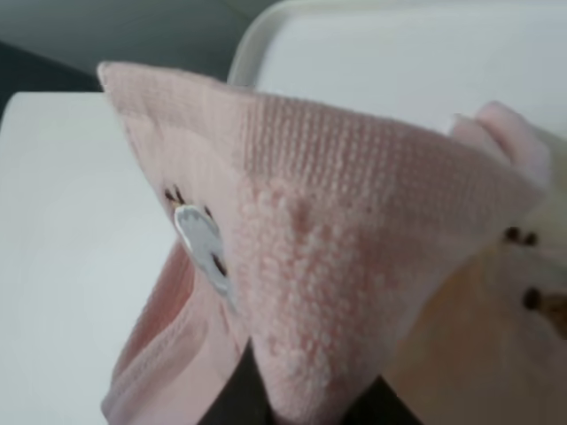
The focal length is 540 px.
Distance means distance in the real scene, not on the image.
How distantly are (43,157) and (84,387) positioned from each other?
181 millimetres

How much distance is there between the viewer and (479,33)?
0.224 meters

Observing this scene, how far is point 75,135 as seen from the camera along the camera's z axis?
0.395 meters

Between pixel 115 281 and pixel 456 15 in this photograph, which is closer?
pixel 456 15

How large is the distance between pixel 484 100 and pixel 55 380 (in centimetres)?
33.0

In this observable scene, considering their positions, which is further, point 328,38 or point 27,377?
point 27,377

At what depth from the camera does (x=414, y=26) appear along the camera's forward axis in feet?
0.805

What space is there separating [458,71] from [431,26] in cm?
2.6

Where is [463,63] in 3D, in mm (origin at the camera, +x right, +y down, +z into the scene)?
(75, -64, 229)

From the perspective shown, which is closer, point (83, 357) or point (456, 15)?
point (456, 15)

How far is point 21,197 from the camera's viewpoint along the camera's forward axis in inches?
17.36

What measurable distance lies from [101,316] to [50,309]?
0.065m

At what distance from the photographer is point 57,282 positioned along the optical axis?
391mm

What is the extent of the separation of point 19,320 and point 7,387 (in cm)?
5.3

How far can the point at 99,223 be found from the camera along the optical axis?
14.33 inches

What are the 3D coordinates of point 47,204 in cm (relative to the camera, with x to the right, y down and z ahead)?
(-18.0, -0.7, 41.2)

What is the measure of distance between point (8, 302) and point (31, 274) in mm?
43

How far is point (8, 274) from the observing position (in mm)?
441

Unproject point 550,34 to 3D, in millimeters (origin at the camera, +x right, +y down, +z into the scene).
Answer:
(100, -68, 206)

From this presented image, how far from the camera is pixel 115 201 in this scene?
35.6 cm

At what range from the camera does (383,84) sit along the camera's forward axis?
0.251 metres
